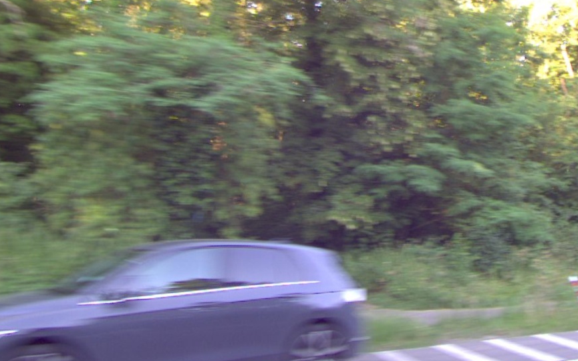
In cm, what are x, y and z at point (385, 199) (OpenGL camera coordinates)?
(283, -54, -1899)

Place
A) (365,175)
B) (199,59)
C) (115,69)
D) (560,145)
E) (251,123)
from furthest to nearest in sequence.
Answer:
(560,145) → (365,175) → (251,123) → (199,59) → (115,69)

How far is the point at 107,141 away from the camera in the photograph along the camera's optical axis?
15.2 metres

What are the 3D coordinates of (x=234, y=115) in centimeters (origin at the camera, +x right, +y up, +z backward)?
(-121, 138, -1488)

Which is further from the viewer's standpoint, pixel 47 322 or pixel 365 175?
pixel 365 175

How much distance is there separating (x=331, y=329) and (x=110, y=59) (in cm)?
811

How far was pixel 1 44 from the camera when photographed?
55.0 feet

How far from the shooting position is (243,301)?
609cm

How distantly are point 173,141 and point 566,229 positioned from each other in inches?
572

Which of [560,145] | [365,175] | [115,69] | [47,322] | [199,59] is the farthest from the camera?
[560,145]

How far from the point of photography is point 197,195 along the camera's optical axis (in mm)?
14606

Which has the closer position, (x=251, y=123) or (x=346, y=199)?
(x=251, y=123)

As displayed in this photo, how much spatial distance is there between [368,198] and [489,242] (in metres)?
3.44

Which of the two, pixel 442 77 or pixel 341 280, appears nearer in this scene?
pixel 341 280

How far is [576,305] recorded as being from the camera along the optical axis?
1151 cm

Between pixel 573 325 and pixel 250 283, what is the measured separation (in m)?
6.27

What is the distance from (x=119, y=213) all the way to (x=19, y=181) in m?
2.41

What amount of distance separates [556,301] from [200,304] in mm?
8331

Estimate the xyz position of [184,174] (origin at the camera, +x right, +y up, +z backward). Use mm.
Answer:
(-2278, 111, -14636)

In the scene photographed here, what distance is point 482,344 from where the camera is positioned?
333 inches

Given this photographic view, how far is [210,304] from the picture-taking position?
19.4ft

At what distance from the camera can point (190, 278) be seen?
719 centimetres

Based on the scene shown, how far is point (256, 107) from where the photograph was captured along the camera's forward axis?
1554 cm
